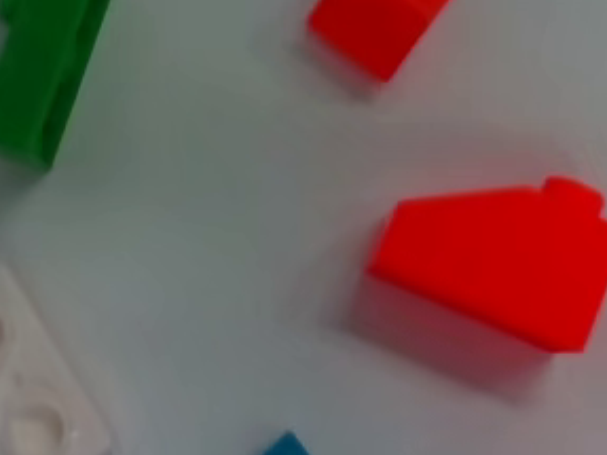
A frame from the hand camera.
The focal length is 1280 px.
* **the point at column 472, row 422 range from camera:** 0.194 meters
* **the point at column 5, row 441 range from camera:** 0.181 meters
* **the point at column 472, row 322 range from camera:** 0.196 meters
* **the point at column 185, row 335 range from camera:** 0.193 meters
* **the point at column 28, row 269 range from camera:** 0.193 meters
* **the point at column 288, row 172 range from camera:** 0.196 meters
